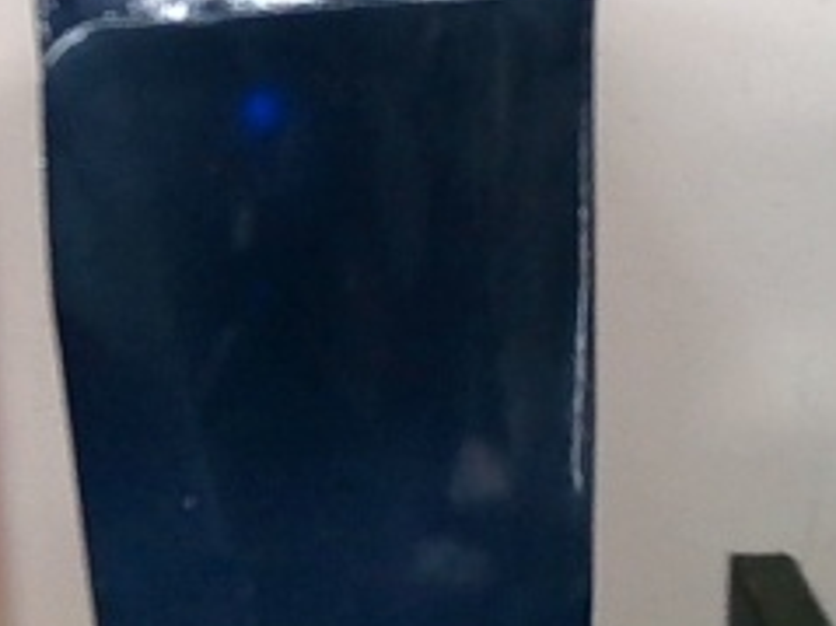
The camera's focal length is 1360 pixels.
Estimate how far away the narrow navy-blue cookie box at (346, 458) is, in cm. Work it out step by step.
True size ≈ 6.4 cm
Edge pixels: (75, 458), (589, 458)
Size in pixels = 589 - 75 = 514 px
Depth = focal length * true size / size in pixels = 1360 * 6.4 / 514 = 16.9 cm
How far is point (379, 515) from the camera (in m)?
0.163
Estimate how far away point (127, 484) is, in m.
0.161
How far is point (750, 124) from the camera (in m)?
0.226
